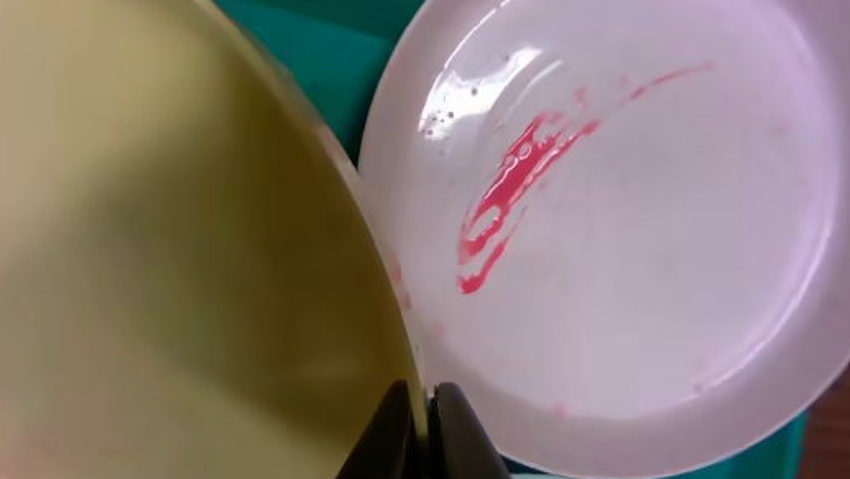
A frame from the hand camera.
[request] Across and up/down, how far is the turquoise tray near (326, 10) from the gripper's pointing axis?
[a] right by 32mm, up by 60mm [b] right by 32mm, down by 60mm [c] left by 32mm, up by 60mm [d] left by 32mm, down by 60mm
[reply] c
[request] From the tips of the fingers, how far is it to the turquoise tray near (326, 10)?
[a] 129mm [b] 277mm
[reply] a
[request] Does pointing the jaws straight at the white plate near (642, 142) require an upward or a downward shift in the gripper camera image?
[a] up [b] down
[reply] a
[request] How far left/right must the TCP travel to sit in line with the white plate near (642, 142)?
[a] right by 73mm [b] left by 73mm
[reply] a
